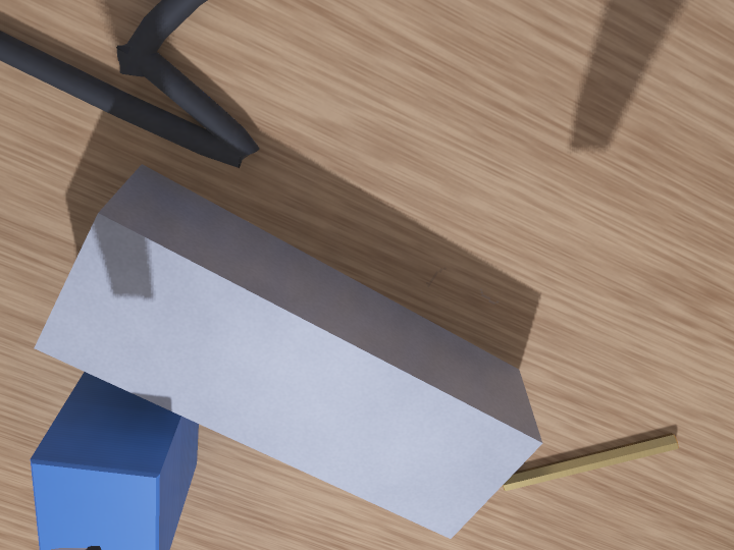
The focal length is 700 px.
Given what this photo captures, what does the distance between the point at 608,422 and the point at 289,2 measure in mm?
132

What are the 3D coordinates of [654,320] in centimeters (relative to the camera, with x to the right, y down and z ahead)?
(7.1, 1.1, 17.1)

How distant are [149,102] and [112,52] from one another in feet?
0.04

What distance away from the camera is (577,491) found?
198mm

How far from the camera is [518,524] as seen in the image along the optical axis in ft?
0.67

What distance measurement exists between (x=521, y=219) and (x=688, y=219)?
0.125 ft

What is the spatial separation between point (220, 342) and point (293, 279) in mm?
20

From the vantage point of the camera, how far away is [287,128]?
14.9 centimetres

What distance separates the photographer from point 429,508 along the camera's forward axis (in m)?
0.16

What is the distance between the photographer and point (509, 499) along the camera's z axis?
200 mm

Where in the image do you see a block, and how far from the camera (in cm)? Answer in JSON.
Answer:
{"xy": [289, 356], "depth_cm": 14.4}

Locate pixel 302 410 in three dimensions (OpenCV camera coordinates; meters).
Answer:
(-0.014, 0.029, 0.150)

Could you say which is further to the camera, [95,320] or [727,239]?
[727,239]

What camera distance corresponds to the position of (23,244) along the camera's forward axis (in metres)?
0.16

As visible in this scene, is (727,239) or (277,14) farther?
(727,239)

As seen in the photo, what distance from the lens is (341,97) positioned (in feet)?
0.48

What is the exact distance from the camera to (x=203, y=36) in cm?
14.1
